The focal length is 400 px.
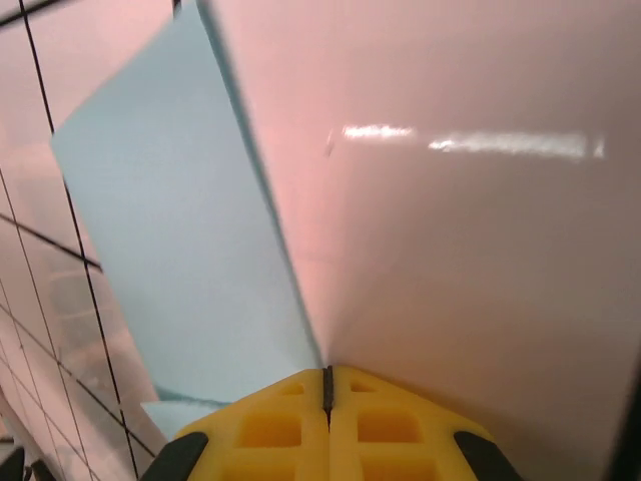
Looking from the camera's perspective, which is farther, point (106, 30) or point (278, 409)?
point (106, 30)

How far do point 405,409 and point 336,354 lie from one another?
2.5 cm

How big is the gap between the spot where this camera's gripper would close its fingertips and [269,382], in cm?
2.6

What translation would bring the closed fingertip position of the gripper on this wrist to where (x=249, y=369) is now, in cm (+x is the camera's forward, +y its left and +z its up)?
(2.4, 2.3, -0.3)

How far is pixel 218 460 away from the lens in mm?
57

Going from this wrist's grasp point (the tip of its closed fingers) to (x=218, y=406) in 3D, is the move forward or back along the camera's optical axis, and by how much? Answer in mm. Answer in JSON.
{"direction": "forward", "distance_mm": 45}

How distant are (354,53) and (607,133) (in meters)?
0.040

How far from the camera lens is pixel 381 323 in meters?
0.081

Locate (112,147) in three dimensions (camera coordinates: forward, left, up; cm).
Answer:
(13.3, 7.0, 3.3)

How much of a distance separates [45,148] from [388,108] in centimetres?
17.1

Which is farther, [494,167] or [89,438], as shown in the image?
[89,438]

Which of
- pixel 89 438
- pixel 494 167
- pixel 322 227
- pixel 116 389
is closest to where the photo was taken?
pixel 494 167

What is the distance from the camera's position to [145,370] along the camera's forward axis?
17.2 centimetres

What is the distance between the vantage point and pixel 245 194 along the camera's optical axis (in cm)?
9.6

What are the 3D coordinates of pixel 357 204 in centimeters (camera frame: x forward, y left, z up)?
(7.6, -0.7, 0.8)

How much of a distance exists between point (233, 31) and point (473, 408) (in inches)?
3.53

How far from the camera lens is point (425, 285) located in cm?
7.2

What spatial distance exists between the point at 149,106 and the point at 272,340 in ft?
0.244

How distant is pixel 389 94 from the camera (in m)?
0.066

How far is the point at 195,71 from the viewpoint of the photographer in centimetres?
9.5

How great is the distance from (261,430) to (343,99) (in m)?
0.062

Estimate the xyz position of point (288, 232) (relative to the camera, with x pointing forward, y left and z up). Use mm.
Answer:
(90, 7, 3)

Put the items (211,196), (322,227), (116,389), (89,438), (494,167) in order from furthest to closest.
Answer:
(89,438)
(116,389)
(211,196)
(322,227)
(494,167)

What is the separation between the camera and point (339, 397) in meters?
0.074

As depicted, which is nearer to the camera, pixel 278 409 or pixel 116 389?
pixel 278 409

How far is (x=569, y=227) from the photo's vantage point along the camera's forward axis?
55mm

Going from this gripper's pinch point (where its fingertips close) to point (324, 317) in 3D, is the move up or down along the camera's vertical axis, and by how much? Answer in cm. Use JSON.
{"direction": "up", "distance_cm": 1.8}
